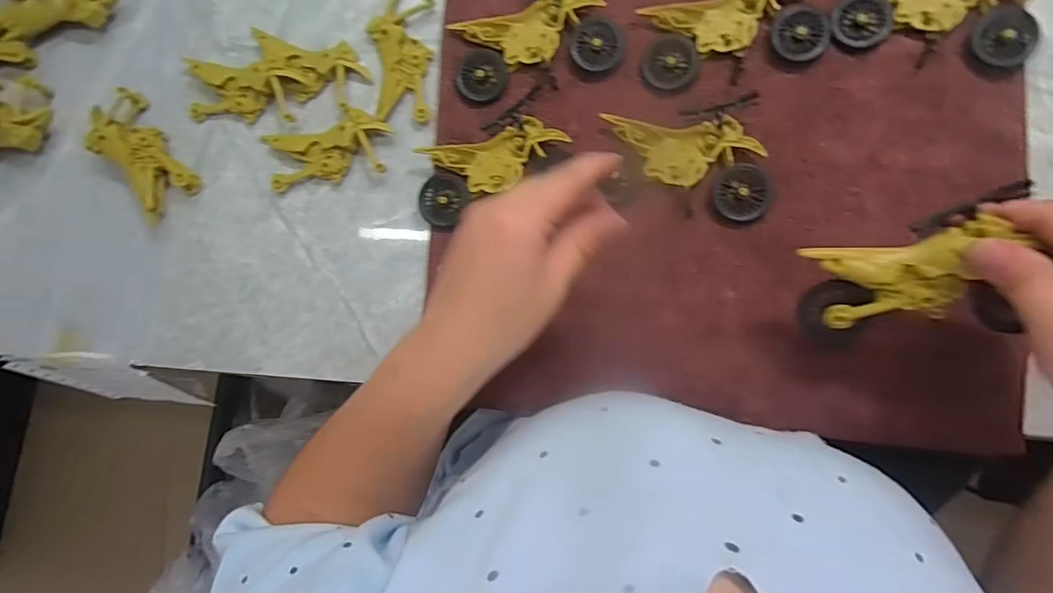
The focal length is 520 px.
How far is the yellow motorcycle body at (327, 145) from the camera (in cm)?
39.2
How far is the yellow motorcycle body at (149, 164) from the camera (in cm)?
40.7
